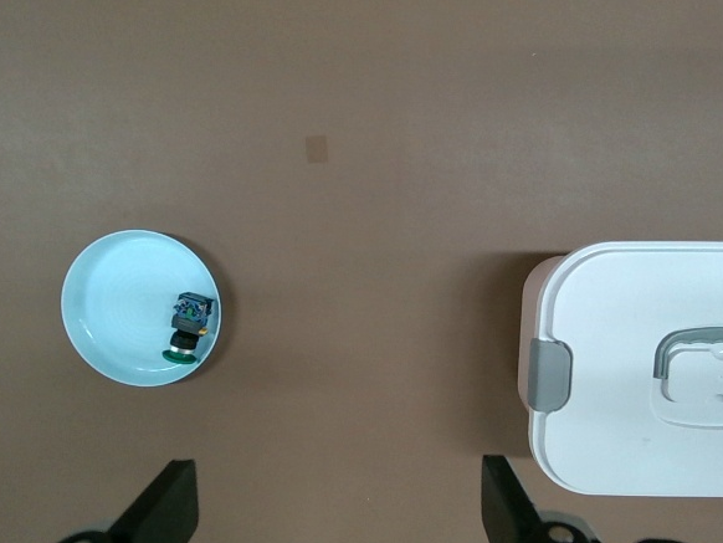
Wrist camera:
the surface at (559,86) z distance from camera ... 53.9 cm.
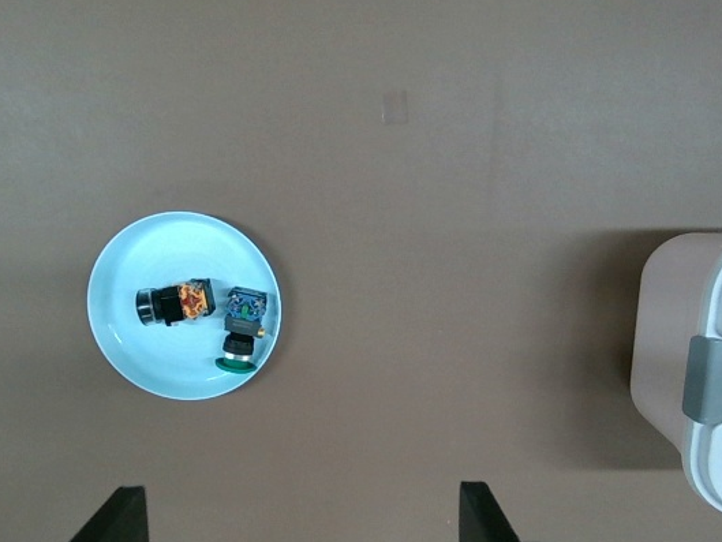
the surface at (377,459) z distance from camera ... 55.1 cm.
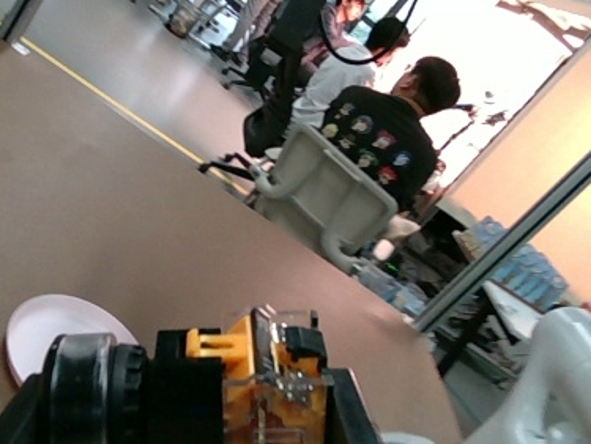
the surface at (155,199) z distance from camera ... 120.8 cm.
